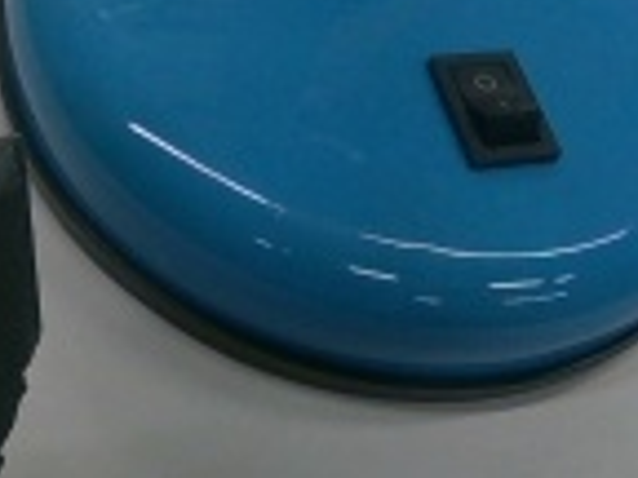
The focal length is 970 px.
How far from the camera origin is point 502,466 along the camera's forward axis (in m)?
0.149

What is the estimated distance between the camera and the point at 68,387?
0.141 metres

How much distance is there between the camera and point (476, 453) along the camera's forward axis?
14.9 cm

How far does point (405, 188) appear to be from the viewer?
0.141m

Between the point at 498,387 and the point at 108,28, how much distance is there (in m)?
0.082

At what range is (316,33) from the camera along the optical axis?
0.497 feet

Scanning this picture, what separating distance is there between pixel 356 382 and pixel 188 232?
3.5cm

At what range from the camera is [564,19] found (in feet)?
0.540

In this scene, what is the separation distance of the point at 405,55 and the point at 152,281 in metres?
0.053

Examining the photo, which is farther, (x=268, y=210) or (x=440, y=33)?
(x=440, y=33)

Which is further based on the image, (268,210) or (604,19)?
(604,19)

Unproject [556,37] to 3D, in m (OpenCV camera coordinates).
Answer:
(0.040, -0.034, 0.162)

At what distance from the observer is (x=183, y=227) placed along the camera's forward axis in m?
0.137

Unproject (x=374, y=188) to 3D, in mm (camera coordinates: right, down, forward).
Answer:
(8, -8, 140)

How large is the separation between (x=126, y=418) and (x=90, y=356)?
0.011 m

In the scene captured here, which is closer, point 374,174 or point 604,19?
point 374,174

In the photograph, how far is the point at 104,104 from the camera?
0.459 ft

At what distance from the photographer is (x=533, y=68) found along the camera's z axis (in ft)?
0.516

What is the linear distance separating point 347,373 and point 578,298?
3.6 centimetres

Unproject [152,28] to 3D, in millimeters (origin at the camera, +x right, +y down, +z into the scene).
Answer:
(-26, -32, 146)

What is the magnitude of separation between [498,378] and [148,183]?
0.061m
